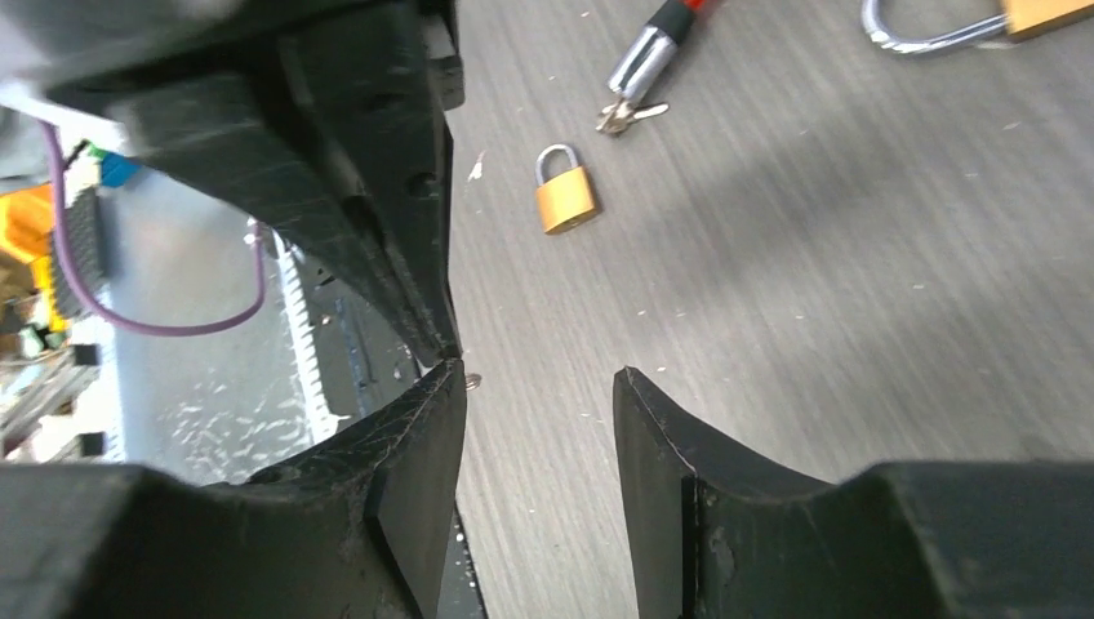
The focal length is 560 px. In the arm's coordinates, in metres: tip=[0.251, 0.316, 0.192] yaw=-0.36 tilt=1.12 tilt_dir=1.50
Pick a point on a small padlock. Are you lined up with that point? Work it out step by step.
Small padlock: at (565, 194)
Spot straight below the gripper: (714, 388)
Gap right in the picture ≈ -0.082 m
Gap up in the picture ≈ 0.121 m
Picture right, in the arm's axes = (cos(yaw), sin(yaw)) = (cos(-0.36), sin(-0.36)) = (0.936, -0.352)
Picture up, in the arm's axes = (-sin(yaw), cos(yaw)) = (0.352, 0.936)
Move = gap right × picture right + gap up × picture up = -0.082 × (0.936, -0.352) + 0.121 × (0.352, 0.936) = (-0.034, 0.142) m
Target = tip + move = (0.251, 0.316) + (-0.034, 0.142) = (0.217, 0.458) m
Distance to move = √((-0.034)² + 0.142²) = 0.146 m
Lined up (within 0.02 m)? 0.146 ≥ 0.02, so no
